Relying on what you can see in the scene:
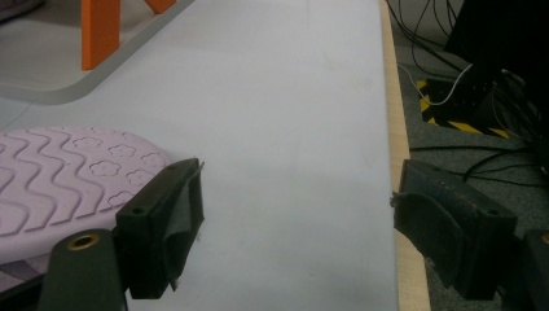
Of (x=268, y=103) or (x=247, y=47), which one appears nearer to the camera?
(x=268, y=103)

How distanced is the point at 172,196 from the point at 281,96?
154 millimetres

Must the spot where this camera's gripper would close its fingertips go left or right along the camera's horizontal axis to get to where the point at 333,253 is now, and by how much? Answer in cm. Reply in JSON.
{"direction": "right", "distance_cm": 2.0}

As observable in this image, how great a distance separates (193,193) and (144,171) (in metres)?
0.046

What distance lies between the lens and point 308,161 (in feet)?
0.568

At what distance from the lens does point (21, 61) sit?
226mm

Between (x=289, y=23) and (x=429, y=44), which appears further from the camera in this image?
(x=429, y=44)

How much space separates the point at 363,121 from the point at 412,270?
102mm

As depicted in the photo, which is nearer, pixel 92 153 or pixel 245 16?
pixel 92 153

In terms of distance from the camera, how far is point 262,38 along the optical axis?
277mm

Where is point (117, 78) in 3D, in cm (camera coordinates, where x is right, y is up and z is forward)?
(-12.6, 6.2, 22.6)

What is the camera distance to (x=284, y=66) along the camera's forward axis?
24.3 cm

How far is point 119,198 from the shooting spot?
10.8 centimetres

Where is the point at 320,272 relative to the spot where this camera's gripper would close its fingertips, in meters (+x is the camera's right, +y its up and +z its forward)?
(0.012, -0.047, 0.017)

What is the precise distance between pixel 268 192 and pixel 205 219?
0.037 meters

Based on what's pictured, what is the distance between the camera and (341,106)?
21.0 centimetres

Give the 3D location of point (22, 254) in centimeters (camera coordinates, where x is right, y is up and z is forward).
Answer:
(-8.0, -3.2, 8.9)

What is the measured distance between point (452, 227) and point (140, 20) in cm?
31.1

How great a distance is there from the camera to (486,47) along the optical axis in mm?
1060

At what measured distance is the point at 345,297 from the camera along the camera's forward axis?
122mm

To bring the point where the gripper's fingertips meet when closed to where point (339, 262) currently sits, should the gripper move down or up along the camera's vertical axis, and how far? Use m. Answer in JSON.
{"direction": "down", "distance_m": 0.044}

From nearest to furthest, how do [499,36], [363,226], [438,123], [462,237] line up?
[462,237], [363,226], [499,36], [438,123]

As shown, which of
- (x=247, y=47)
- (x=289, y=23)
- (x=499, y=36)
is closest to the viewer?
(x=247, y=47)

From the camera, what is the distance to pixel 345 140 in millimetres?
186

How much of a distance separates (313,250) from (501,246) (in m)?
0.082

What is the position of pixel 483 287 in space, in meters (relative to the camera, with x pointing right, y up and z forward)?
(0.051, -0.032, 0.068)

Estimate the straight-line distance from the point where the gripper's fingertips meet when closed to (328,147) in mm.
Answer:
75
